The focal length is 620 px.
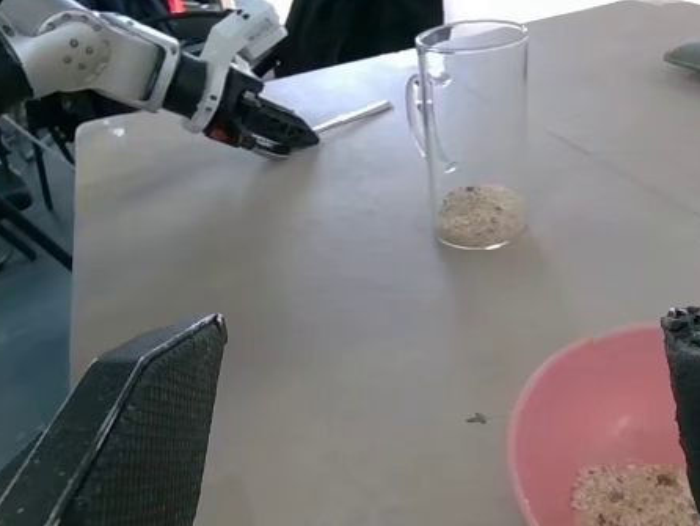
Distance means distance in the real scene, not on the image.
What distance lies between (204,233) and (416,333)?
0.668 ft

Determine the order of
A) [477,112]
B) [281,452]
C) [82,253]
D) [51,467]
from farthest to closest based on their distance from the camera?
[82,253]
[477,112]
[281,452]
[51,467]

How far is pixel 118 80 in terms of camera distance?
0.48 metres

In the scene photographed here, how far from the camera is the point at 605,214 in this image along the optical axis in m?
0.41

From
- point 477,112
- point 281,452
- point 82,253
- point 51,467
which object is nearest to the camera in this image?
point 51,467

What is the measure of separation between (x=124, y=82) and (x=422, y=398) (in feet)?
1.14

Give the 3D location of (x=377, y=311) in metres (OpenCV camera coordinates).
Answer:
(0.016, 0.029, 0.362)

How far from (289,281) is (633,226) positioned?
0.23 meters

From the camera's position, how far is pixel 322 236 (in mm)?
445

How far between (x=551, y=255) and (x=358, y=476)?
196 millimetres

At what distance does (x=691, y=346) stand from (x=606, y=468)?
0.17 metres

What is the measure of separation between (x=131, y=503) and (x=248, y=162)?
53.0 centimetres

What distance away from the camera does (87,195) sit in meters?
0.56

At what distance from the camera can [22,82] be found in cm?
43.3

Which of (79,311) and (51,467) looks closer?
(51,467)

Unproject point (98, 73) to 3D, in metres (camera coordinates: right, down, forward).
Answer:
(-0.187, -0.141, 0.475)

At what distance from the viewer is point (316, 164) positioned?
1.813 feet

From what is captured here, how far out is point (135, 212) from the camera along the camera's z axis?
0.52 meters

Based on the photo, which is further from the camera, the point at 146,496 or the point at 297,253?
the point at 297,253

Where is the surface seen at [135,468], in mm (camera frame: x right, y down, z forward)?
(-23, 22, 68)

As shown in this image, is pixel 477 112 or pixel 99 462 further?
pixel 477 112

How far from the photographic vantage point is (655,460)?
0.757 feet

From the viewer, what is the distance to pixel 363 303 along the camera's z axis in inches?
14.56
